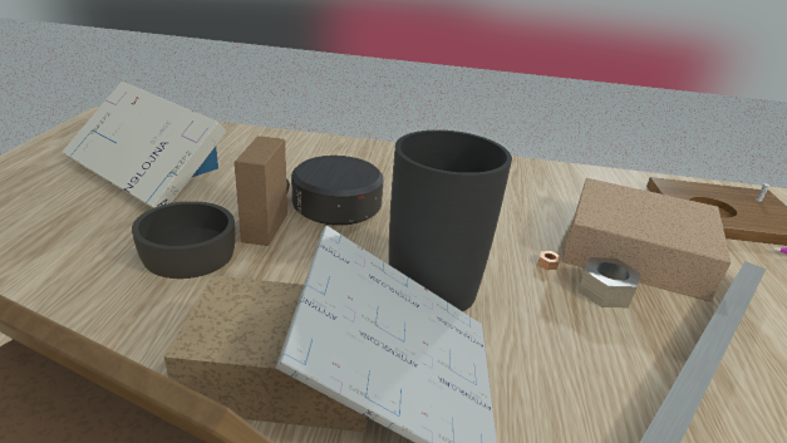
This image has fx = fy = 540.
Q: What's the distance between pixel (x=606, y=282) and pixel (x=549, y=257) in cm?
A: Approx. 6.4 cm
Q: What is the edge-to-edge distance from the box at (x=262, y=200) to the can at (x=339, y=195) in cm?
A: Approx. 0.8 cm
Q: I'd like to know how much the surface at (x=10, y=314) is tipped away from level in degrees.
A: Approx. 28°
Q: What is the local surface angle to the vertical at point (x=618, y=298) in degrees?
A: Approx. 0°
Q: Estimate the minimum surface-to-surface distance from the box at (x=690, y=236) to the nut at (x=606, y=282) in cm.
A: Approx. 0.6 cm
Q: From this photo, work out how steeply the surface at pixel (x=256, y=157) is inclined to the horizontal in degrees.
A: Approx. 2°
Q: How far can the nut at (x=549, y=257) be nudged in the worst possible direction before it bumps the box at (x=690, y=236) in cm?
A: Approx. 0.5 cm
